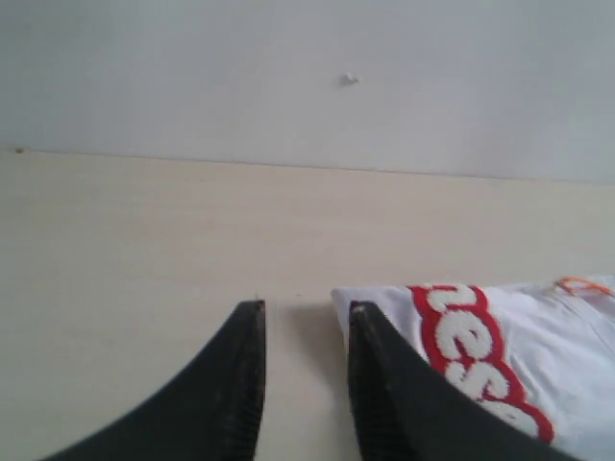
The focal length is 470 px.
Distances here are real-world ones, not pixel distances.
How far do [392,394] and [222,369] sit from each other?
0.096ft

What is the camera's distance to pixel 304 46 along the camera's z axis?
1.736ft

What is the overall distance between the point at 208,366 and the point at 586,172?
0.75 metres

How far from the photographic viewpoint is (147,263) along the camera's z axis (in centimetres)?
45.2

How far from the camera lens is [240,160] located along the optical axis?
0.62 metres

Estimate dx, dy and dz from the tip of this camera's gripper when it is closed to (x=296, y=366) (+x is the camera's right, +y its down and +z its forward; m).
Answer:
(-0.009, 0.094, 0.261)

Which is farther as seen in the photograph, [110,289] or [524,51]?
[524,51]

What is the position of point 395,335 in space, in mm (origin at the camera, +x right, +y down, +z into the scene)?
(18, 26, 97)

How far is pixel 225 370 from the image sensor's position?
8.3cm

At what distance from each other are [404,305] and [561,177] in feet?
1.44

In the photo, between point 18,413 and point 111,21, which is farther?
point 111,21

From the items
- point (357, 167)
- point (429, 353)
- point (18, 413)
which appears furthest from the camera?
point (357, 167)

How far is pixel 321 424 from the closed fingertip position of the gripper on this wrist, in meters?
0.26

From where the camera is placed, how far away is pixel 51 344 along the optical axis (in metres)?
0.37

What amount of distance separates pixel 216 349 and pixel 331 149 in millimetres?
544

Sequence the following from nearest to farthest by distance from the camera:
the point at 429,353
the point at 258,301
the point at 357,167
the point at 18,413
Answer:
the point at 18,413
the point at 429,353
the point at 258,301
the point at 357,167

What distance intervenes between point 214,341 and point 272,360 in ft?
1.00

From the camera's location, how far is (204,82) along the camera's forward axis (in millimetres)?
541

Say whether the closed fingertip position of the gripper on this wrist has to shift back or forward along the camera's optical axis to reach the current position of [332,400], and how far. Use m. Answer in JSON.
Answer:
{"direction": "forward", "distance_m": 0.240}

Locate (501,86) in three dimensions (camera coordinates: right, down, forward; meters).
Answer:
(0.242, -0.151, 0.590)

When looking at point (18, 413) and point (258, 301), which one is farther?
point (258, 301)

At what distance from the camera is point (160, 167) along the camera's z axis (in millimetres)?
589

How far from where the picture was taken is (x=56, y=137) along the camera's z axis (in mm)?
566

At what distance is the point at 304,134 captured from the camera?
603 millimetres

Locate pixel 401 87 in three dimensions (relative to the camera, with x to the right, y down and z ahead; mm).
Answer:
(116, -148, 577)

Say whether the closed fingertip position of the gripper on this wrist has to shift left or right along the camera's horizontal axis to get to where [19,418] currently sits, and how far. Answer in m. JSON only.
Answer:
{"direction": "left", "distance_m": 0.193}

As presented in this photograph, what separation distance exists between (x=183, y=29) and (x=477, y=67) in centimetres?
34.2
